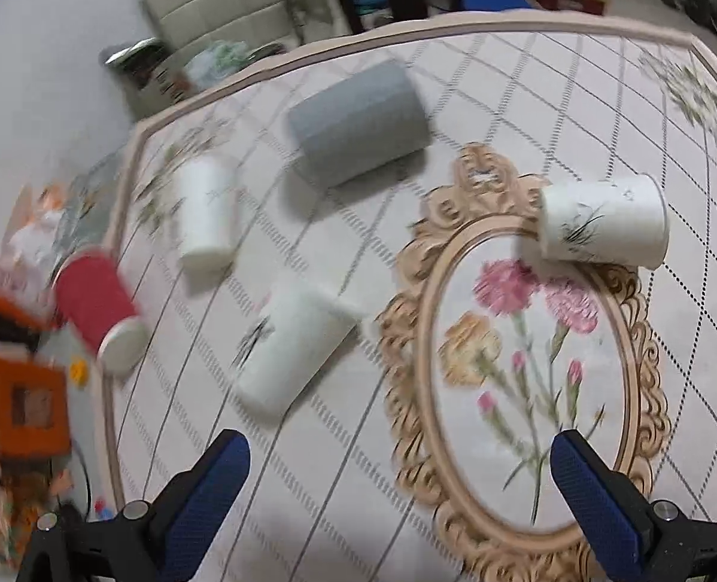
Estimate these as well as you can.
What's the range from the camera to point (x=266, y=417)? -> About 277 mm
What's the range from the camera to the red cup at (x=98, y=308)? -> About 285 mm
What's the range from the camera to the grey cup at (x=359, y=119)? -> About 255 mm
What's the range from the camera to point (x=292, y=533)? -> About 242 mm
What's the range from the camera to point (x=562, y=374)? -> About 229 mm
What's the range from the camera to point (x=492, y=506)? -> About 214 mm
